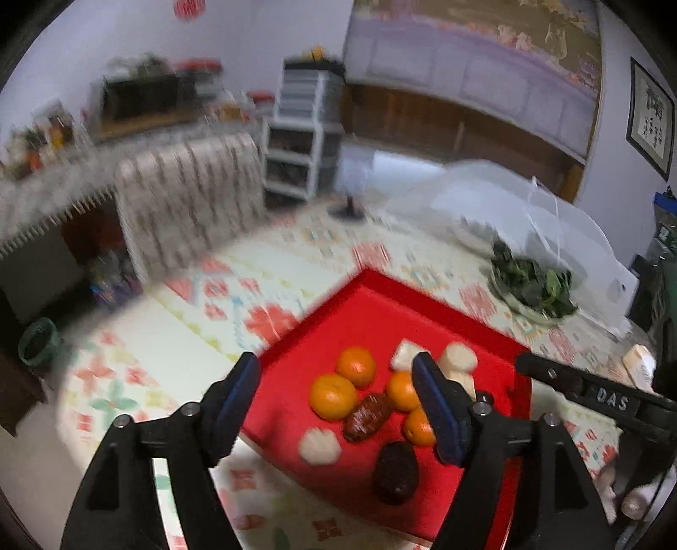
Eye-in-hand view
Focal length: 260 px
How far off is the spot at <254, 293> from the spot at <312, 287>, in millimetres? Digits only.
72
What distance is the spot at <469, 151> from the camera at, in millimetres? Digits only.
1228
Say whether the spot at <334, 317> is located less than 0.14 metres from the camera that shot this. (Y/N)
N.
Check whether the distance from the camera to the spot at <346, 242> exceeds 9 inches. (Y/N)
Y.
